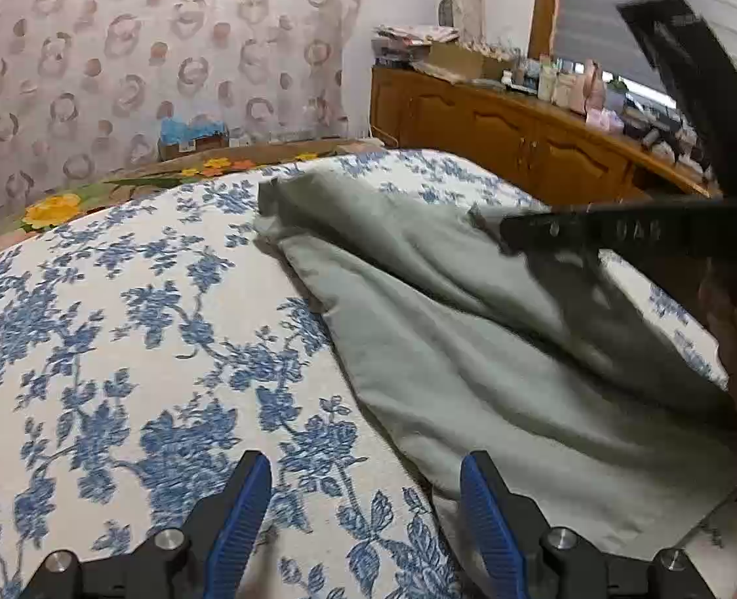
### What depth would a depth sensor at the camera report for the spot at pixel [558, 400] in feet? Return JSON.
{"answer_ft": 0.5}

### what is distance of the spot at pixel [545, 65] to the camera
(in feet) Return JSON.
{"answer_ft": 4.9}

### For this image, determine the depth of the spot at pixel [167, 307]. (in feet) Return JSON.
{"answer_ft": 0.7}

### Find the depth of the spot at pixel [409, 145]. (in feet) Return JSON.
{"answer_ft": 6.4}

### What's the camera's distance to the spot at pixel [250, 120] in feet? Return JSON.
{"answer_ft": 6.1}

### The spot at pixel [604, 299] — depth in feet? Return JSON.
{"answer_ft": 0.6}

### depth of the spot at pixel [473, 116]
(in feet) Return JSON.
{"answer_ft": 5.0}

